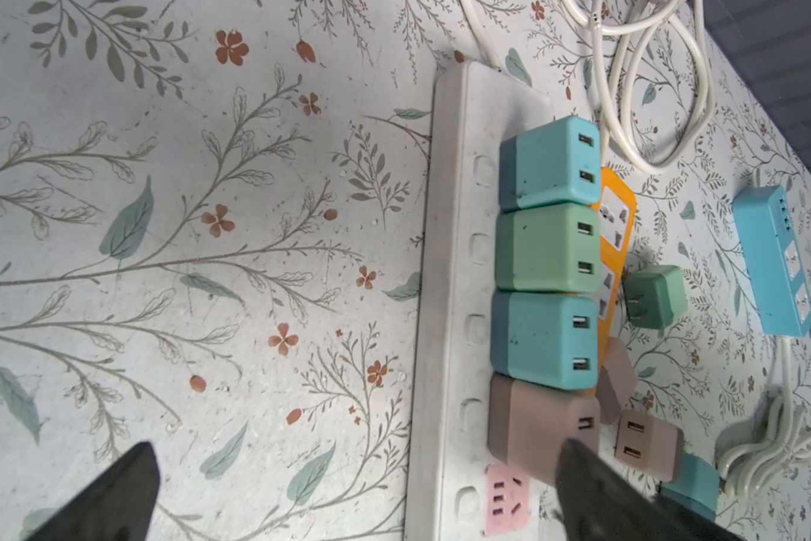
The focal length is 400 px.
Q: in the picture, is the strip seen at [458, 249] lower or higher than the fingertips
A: higher
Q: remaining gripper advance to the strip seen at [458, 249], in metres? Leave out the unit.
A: 0.127
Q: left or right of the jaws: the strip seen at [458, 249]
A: right
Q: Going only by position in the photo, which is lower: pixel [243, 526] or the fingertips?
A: pixel [243, 526]
